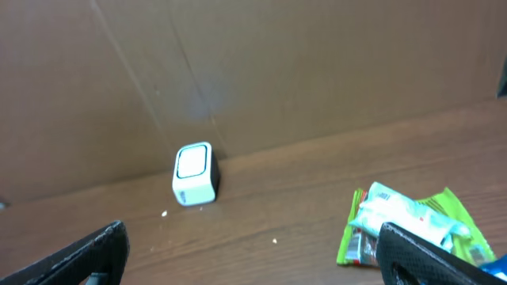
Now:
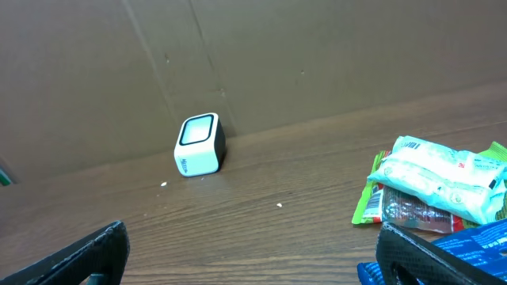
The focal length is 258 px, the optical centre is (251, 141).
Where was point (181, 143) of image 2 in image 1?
[179, 176]
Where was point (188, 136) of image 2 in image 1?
[184, 168]
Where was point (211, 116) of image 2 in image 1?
[204, 147]
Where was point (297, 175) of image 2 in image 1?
[288, 208]
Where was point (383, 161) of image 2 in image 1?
[360, 208]
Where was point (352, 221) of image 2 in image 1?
[337, 261]
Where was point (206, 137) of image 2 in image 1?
[202, 170]
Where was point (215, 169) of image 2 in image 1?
[212, 199]
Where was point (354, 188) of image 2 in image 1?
[338, 224]
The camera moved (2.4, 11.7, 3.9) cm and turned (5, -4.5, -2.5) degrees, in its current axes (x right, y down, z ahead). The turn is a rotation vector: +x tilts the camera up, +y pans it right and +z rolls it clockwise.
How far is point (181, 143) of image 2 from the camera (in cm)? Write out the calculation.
Same point in image 1: (179, 176)
Lens distortion: small
Corrected for the turn = (179, 176) rotated by (-5, 4.5, 2.5) degrees = (198, 196)
Disparity in y = 196 - 143 = 53 px
Pixels from centre = 196 - 141 = 55 px
Depth = (focal length * move down - pixels from centre * move ahead) / disparity = (258 * 11.7 - 55 * 3.9) / 53 = (3018.6 - 214.5) / 53 = 2804.1 / 53 = 52.9 cm
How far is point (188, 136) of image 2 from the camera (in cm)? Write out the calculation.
Same point in image 1: (184, 168)
Lens distortion: small
Corrected for the turn = (184, 168) rotated by (-5, 4.5, 2.5) degrees = (203, 188)
Disparity in y = 188 - 136 = 52 px
Pixels from centre = 188 - 141 = 47 px
Depth = (focal length * move down - pixels from centre * move ahead) / disparity = (258 * 11.7 - 47 * 3.9) / 52 = (3018.6 - 183.3) / 52 = 2835.3 / 52 = 54.5 cm
